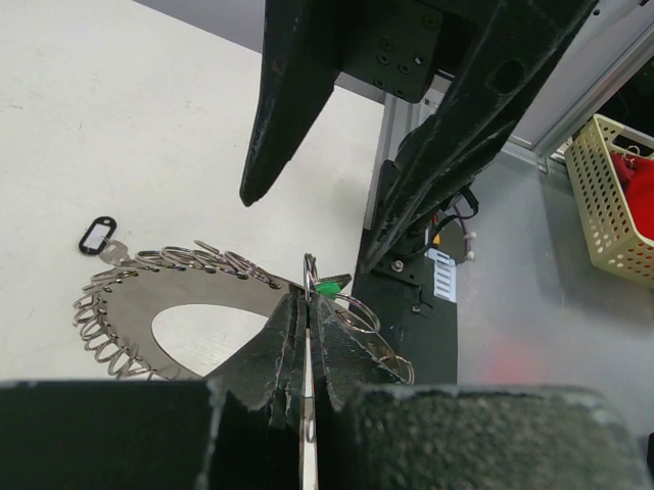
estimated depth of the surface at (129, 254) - 0.411 m
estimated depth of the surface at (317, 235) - 0.511 m
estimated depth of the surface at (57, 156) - 0.451 m
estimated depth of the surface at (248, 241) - 0.470 m
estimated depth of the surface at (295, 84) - 0.157 m
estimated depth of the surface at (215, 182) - 0.503 m
